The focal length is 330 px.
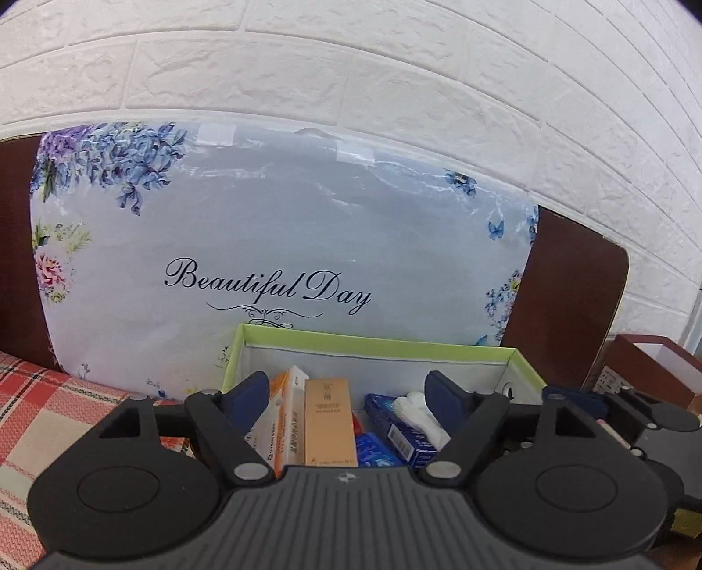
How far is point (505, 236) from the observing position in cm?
27.2

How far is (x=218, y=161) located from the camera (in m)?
0.21

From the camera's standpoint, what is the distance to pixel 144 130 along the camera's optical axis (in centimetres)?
19.5

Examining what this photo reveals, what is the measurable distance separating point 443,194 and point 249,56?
19.9 cm

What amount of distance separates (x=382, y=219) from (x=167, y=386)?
0.841 feet

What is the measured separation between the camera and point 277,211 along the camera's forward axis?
236mm

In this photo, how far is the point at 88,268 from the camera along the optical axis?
221 millimetres

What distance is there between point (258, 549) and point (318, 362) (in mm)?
246

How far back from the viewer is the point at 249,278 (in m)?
0.25

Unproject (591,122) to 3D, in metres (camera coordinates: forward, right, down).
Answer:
(0.259, 0.288, -0.205)

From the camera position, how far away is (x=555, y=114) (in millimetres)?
253

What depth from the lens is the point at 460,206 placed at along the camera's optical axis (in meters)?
0.26

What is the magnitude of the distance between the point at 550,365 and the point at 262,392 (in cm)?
37.0

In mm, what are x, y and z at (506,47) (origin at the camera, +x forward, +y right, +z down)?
(221, 158, -245)

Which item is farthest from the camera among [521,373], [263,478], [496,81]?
[521,373]

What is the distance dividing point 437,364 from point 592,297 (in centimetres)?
22.9

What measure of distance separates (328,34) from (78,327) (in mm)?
352

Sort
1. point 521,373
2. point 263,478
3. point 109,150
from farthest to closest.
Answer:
point 521,373
point 109,150
point 263,478

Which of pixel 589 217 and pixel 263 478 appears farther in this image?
pixel 589 217

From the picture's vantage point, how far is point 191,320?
0.26 meters

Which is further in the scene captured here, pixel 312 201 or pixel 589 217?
pixel 589 217

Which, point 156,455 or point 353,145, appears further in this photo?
point 353,145

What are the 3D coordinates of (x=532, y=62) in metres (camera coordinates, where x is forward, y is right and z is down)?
(0.228, 0.192, -0.241)
